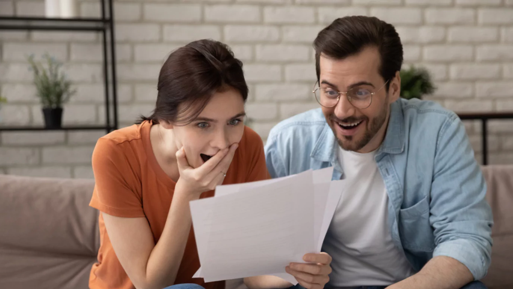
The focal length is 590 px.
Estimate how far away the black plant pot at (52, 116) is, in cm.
261.5
